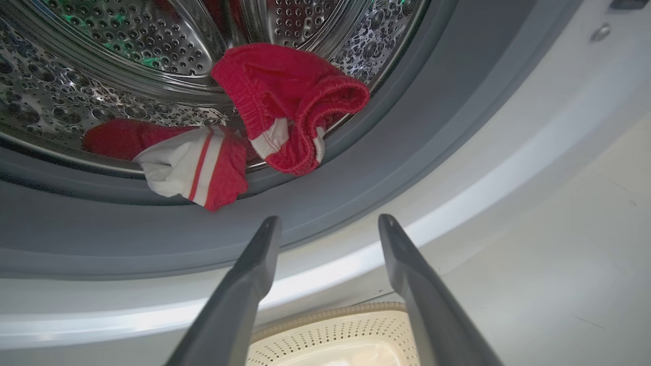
depth at the grey gasket at column 386, row 147 - 13.0cm
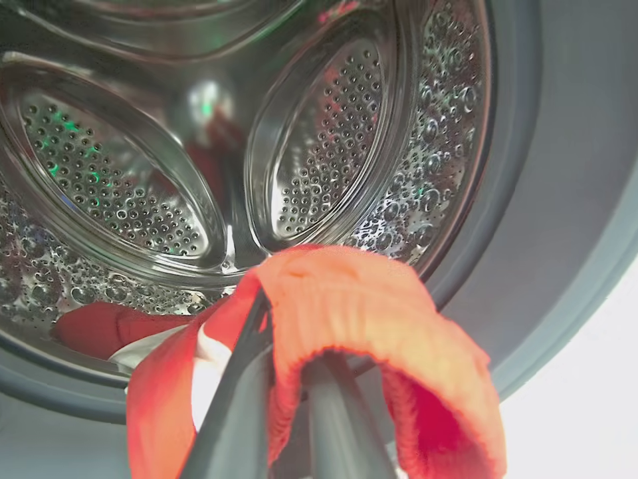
depth at pixel column 480, row 322 - 14.4cm
